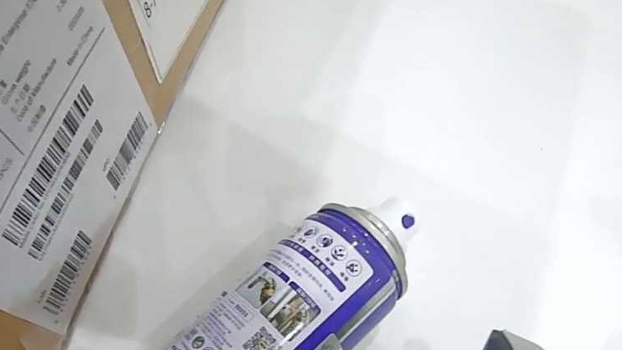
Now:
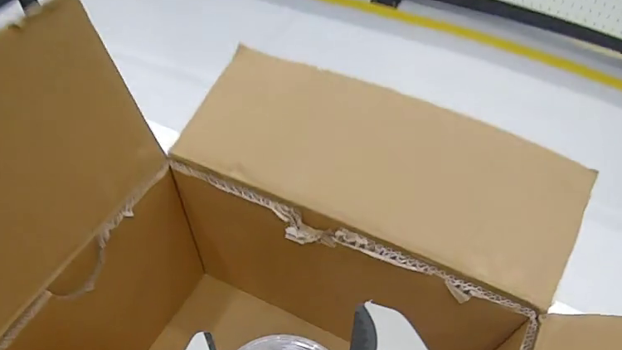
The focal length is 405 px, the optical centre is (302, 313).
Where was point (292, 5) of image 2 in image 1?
out of view
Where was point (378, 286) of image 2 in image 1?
out of view
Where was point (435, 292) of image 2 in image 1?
out of view
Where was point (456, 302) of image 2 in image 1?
out of view
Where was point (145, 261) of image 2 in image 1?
out of view
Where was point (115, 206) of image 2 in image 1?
out of view
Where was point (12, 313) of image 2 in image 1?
out of view
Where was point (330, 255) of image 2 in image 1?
out of view
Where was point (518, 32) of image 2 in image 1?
out of view
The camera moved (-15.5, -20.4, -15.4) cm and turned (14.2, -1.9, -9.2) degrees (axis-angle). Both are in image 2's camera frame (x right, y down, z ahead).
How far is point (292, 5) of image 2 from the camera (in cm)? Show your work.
In image 1: out of view, so can't triangulate
Depth ~ 189.9 cm
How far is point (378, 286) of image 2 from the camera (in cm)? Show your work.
In image 1: out of view, so can't triangulate
Depth ~ 31.6 cm
